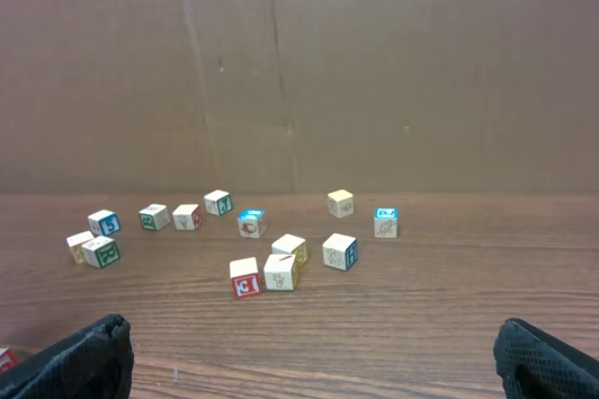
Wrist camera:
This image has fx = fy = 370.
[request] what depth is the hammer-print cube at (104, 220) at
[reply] approximately 54 centimeters
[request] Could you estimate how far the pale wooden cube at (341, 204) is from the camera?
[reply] approximately 54 centimeters
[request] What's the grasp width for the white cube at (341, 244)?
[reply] approximately 4 centimeters
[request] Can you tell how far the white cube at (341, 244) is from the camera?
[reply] approximately 43 centimeters
